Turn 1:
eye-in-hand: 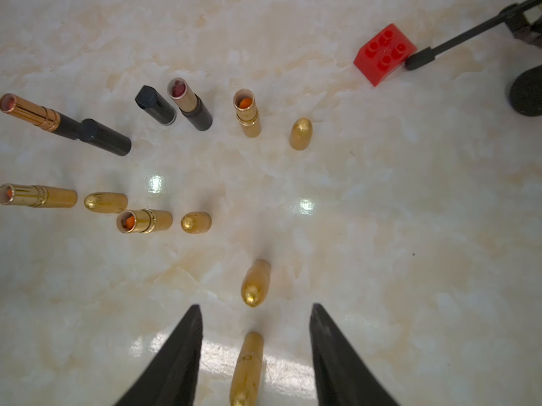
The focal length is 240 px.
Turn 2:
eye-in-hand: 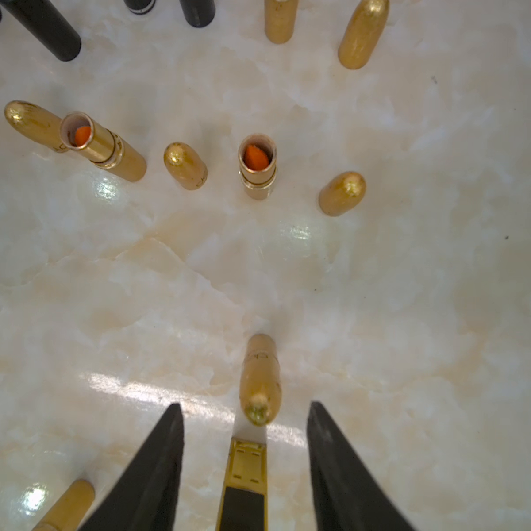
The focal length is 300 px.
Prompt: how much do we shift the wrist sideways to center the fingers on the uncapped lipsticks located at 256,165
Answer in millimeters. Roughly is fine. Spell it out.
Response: four millimetres to the right

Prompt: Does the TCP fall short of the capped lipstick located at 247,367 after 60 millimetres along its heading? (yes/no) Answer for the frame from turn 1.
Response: no

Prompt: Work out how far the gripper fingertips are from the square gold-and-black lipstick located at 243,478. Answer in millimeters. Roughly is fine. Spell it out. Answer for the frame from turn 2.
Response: eighty-four millimetres

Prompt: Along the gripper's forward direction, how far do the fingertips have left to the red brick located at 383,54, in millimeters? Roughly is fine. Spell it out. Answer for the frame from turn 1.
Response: one hundred eighty-one millimetres

